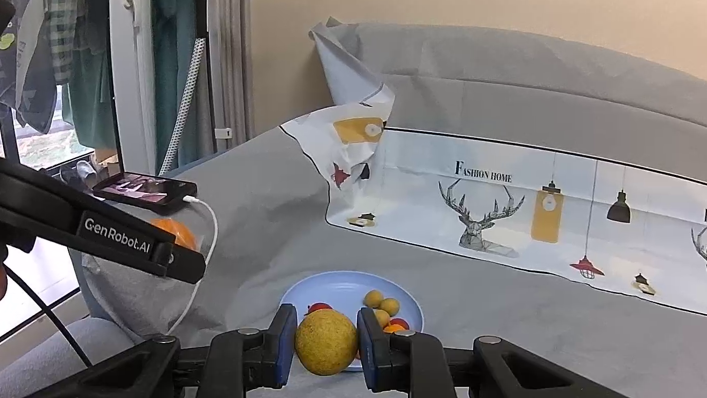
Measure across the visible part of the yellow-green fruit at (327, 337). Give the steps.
Actual size ≈ 2.3 cm
Endpoints: (327, 308), (327, 376)
Apparent size = 376 - 308 = 68 px
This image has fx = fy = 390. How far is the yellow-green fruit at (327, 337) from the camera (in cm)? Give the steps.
Depth = focal length · actual size / apparent size = 390 · 2.3 / 68 = 13.2 cm
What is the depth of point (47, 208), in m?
0.096
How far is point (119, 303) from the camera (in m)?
0.389
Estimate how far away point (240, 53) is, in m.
1.117
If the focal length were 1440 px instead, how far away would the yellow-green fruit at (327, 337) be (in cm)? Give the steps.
Depth = focal length · actual size / apparent size = 1440 · 2.3 / 68 = 48.7 cm
